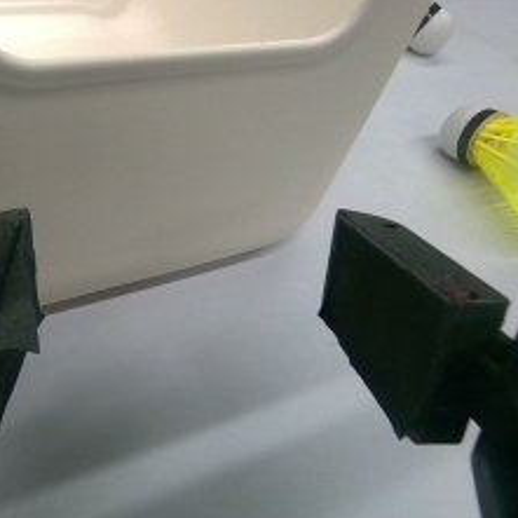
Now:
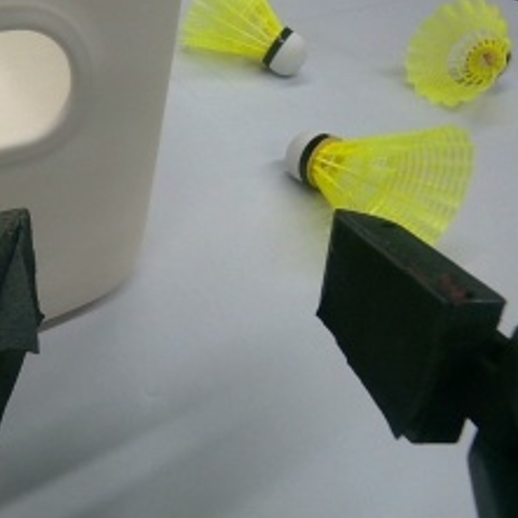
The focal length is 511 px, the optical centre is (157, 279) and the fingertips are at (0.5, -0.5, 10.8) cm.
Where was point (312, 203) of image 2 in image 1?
[468, 181]
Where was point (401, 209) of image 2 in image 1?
out of view
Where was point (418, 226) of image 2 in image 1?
out of view
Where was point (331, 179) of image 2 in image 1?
[499, 155]
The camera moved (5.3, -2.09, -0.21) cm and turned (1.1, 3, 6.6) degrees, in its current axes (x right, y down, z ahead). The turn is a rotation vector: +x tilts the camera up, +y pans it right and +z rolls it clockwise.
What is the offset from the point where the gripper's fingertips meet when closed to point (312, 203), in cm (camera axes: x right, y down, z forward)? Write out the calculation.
In image 1: (468, 181)
Lens distortion: small
Corrected for the turn = (468, 181) rotated by (-1.1, -3, -6.6) degrees = (419, 161)
Parallax in x = 419 - 312 = 107 px
Pixels from centre = 419 - 157 = 262 px
Depth = (focal length · move right - pixels from centre · move ahead) / parallax = (511 · 5.3 - 262 · (-0.21)) / 107 = (2708.3 - (-55.02)) / 107 = 2763.32 / 107 = 25.8 cm
Right of the camera = (x - centre x) · depth / focal length = (312 - 157) · 25.8 / 511 = 7.8 cm
Down from the camera = (y - centre y) · depth / focal length = (203 - 279) · 25.8 / 511 = -3.8 cm
From the fingertips = (right, down, depth) - fingertips = (7.8, -3.8, 25.8) - (0.5, -0.5, 10.8) = (7.3, -3.3, 15.0) cm
Would closing now pinch that exact spot? no
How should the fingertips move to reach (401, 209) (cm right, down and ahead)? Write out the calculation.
In image 1: out of view, so can't triangulate
Estimated depth ≈ 23.3 cm
Right of the camera = (x - centre x) · depth / focal length = (401 - 157) · 23.3 / 511 = 11.1 cm
Down from the camera = (y - centre y) · depth / focal length = (209 - 279) · 23.3 / 511 = -3.2 cm
From the fingertips = (right, down, depth) - fingertips = (11.1, -3.2, 23.3) - (0.5, -0.5, 10.8) = (10.6, -2.7, 12.5) cm
Would closing now pinch that exact spot? no
